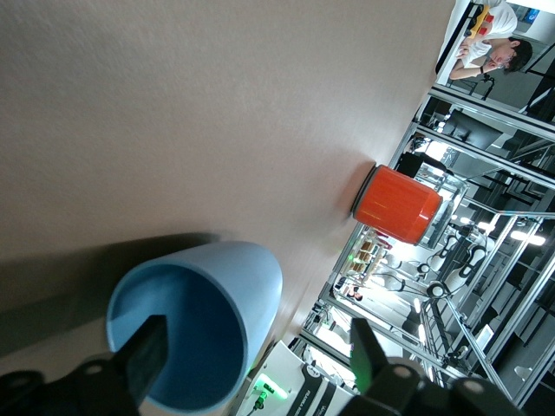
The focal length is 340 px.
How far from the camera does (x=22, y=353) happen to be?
0.449ft

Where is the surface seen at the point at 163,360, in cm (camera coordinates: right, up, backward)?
(-5.2, -6.7, -15.0)

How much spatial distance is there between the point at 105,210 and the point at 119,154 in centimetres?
2.5

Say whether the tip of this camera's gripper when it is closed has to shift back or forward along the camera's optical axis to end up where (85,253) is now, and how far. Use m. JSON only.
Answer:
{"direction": "back", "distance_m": 0.022}

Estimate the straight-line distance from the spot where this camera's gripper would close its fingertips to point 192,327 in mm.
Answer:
63

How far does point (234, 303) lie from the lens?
0.150 metres

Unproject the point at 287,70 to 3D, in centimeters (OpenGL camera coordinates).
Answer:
(0.5, 9.5, -22.6)

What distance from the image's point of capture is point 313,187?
17.65 inches

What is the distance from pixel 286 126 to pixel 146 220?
0.145 metres

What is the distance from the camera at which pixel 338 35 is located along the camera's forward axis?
0.277 metres

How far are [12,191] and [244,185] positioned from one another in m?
0.162

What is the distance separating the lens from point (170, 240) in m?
0.196

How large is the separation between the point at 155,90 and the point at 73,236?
67 mm

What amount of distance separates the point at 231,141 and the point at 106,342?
0.446 feet

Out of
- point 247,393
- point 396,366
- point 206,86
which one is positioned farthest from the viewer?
point 247,393

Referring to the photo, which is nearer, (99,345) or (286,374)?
(99,345)

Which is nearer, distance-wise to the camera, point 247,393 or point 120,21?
point 120,21

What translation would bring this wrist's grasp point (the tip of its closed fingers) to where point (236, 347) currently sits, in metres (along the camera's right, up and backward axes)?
(-0.016, -0.019, -0.036)

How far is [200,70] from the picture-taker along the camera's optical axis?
5.97 inches

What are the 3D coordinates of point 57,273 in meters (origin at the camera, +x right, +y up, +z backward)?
(-0.089, -0.025, -0.133)

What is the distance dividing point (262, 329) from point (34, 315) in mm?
100

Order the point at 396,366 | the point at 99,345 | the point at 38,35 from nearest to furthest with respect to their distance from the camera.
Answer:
the point at 38,35 < the point at 396,366 < the point at 99,345

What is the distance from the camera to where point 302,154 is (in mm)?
339

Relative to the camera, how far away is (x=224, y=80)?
17.0 centimetres

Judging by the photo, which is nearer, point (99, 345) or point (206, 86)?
point (206, 86)

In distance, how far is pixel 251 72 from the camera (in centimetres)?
18.9

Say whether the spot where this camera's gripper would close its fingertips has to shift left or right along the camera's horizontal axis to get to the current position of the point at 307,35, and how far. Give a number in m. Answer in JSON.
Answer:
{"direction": "right", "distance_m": 0.029}
